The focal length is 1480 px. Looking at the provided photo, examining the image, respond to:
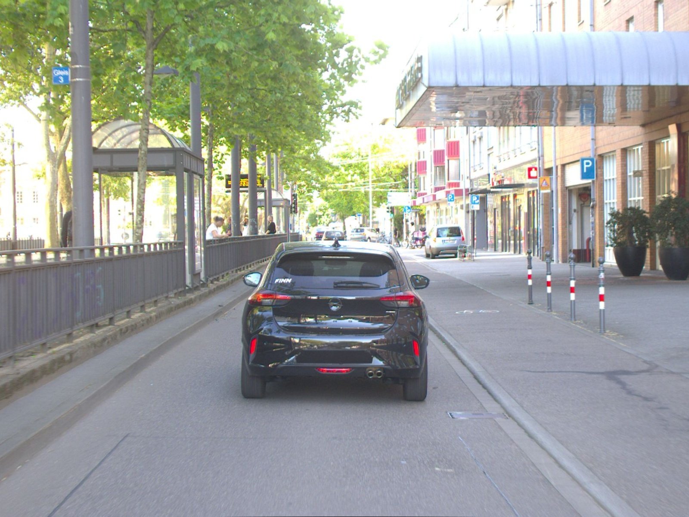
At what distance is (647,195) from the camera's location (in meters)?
46.6

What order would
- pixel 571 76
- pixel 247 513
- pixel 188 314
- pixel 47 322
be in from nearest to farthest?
pixel 247 513 → pixel 47 322 → pixel 188 314 → pixel 571 76

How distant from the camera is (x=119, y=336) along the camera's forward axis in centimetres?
1632

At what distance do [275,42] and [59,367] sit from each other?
1159 cm

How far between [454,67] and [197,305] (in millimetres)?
9963

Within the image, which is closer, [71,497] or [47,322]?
[71,497]

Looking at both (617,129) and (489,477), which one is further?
(617,129)

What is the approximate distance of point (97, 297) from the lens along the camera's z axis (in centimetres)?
1592

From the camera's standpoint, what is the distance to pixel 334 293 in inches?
492

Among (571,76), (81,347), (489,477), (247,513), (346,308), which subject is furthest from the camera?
(571,76)

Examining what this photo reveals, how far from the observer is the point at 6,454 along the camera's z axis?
933cm

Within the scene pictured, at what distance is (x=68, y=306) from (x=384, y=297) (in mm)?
3426

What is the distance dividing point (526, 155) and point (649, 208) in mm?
33238

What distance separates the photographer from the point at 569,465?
993 cm

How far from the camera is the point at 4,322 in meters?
11.5

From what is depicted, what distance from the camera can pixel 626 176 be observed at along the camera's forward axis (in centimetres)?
4976

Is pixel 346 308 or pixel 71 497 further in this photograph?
pixel 346 308

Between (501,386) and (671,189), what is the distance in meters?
29.8

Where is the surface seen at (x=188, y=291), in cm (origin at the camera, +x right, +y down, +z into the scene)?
(-261, 55, 2472)

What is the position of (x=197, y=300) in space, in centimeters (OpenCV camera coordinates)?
(-243, 68, 2437)

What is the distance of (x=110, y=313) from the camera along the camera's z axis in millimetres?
16795

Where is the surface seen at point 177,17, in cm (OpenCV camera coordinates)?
(-255, -365, 2250)

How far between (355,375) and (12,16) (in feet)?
43.8
